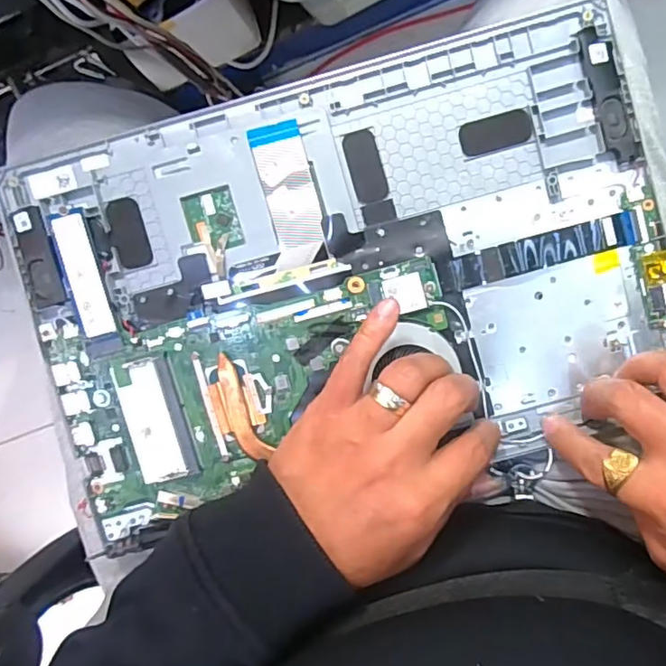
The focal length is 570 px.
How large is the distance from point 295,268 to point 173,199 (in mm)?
81

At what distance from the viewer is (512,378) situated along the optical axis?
324mm

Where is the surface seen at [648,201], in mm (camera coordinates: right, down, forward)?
(177, -73, 298)

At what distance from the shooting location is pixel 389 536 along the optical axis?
266 millimetres

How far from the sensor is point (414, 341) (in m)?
0.322

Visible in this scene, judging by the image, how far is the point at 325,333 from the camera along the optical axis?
1.087 ft

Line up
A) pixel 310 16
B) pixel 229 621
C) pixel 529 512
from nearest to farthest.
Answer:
pixel 229 621, pixel 529 512, pixel 310 16

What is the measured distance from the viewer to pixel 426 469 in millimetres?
268

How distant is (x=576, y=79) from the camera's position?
300 millimetres

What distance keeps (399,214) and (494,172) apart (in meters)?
0.060

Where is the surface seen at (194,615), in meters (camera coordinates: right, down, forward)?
(-0.058, 0.121, 0.253)

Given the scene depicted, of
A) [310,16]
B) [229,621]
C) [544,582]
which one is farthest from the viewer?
[310,16]

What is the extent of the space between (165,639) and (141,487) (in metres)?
0.117

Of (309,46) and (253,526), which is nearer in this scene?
(253,526)

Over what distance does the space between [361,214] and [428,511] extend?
16.7 cm

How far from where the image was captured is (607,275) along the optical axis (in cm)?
30.8

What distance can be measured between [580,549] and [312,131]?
0.933ft

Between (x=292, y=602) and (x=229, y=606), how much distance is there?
3.4cm

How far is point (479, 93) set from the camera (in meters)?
0.311

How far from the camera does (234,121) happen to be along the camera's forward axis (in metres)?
0.331

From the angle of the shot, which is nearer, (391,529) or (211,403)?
(391,529)

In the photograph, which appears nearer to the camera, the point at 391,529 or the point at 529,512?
the point at 391,529

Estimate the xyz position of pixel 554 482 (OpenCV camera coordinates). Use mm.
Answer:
(136, 91, 335)
